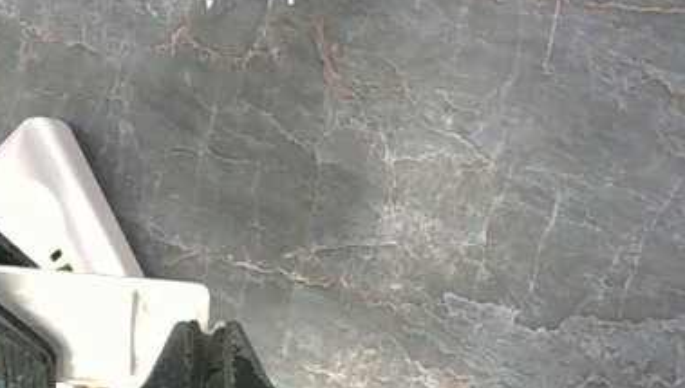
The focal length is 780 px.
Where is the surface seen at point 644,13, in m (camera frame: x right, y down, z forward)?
(0.073, -0.044, 0.210)

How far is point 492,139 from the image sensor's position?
0.727 feet

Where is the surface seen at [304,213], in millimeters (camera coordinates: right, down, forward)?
(-12, 6, 242)

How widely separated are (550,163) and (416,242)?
41 mm

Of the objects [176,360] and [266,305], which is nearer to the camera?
[176,360]

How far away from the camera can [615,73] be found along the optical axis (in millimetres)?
211

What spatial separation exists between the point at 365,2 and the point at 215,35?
0.175 feet

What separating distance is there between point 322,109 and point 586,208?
8.1cm

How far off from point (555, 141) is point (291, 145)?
7.7cm

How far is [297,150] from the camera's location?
24.5 centimetres

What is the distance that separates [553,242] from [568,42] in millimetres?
52

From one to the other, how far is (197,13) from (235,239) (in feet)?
0.260

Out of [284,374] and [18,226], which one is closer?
[284,374]

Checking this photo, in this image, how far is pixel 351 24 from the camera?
243 mm

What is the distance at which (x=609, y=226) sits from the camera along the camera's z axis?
0.207 metres

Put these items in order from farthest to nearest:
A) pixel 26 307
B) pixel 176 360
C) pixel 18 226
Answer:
pixel 18 226 → pixel 26 307 → pixel 176 360

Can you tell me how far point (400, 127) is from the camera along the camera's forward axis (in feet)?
0.764

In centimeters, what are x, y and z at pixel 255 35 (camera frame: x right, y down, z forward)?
(-2.9, -5.1, 25.6)

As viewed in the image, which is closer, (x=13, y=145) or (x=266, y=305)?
(x=266, y=305)

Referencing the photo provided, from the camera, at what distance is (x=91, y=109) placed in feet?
0.924

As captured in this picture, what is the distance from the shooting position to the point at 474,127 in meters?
0.224

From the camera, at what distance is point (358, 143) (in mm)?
237

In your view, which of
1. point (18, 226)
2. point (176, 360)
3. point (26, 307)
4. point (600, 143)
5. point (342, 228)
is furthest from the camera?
point (18, 226)
